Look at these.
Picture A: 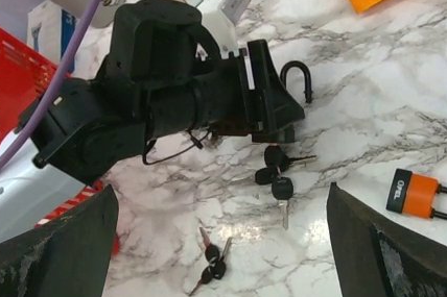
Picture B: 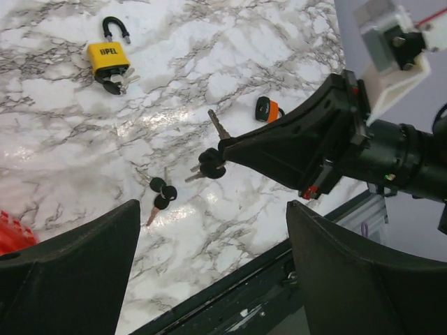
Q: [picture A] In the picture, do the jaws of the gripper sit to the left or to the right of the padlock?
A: left
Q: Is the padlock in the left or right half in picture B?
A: left
